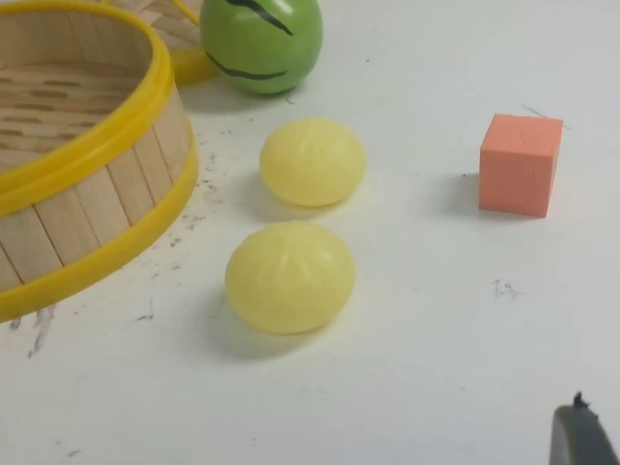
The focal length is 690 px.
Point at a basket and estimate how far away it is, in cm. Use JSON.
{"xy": [38, 185], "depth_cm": 29.2}
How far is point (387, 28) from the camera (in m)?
0.496
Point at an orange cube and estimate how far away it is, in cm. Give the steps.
Pixel: (519, 148)
Edges: (511, 212), (524, 116)
Apparent size = √((524 − 511)² + (212 − 116)²) = 97 px
True size ≈ 4.7 cm
Distance = focal length × true size ÷ apparent size = 690 × 4.7 ÷ 97 = 33.4 cm
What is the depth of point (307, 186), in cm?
34.7
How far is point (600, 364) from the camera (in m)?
0.284
